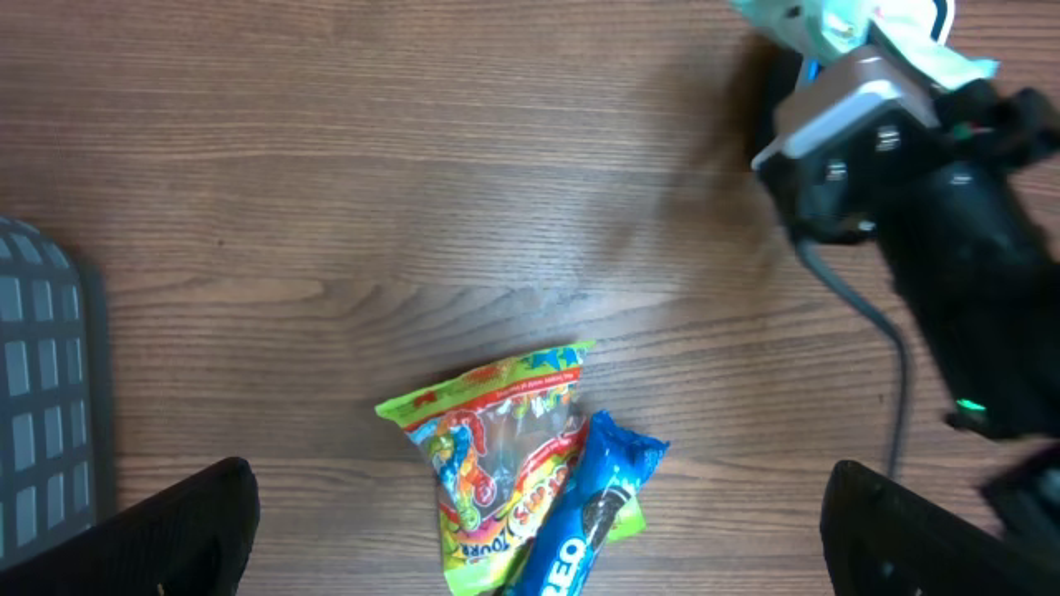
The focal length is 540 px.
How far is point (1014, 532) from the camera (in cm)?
21.6
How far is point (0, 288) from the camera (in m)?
0.26
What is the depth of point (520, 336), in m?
0.39
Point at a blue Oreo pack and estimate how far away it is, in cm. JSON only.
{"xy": [623, 454], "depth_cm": 34.2}
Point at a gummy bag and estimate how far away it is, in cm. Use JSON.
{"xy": [494, 424], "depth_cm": 32.9}
